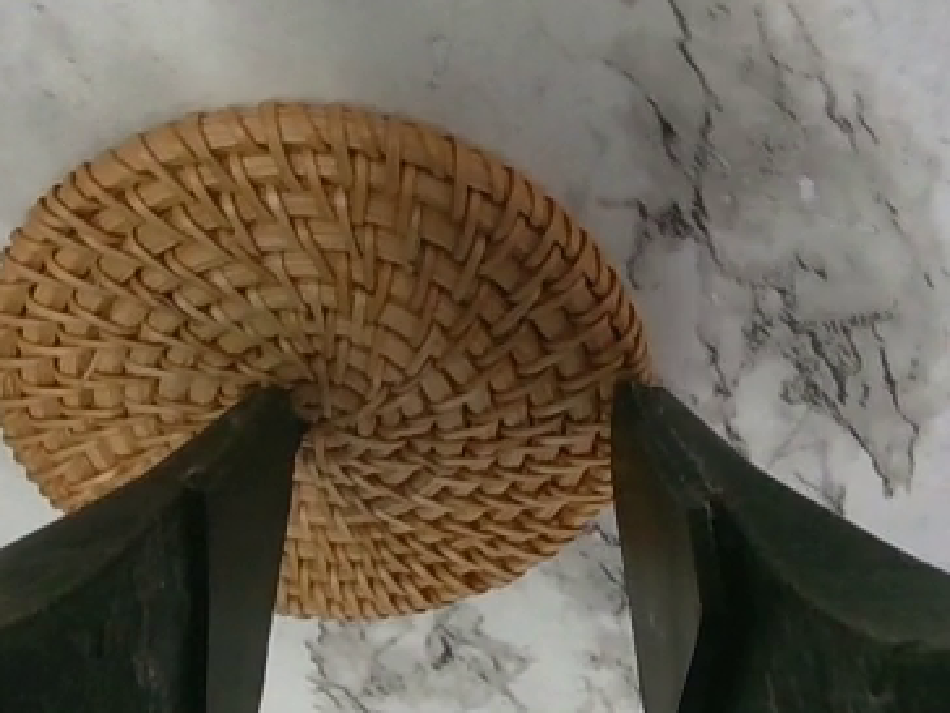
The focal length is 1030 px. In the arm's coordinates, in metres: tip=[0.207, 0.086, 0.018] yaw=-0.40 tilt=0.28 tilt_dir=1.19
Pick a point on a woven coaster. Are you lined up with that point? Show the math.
Woven coaster: at (348, 257)
Going straight down, the gripper lands at: (453, 399)
Gap right in the image ≈ -0.014 m
Gap up in the image ≈ 0.023 m
Image right, in the arm's axes = (cos(yaw), sin(yaw)) = (cos(-0.40), sin(-0.40)) = (0.921, -0.389)
Image up, in the arm's axes = (-sin(yaw), cos(yaw)) = (0.389, 0.921)
Move = gap right × image right + gap up × image up = -0.014 × (0.921, -0.389) + 0.023 × (0.389, 0.921) = (-0.004, 0.027) m
Target = tip + move = (0.207, 0.086) + (-0.004, 0.027) = (0.203, 0.113) m
Length of the move = √((-0.004)² + 0.027²) = 0.027 m
Lined up (within 0.02 m)? 0.027 ≥ 0.02, so no
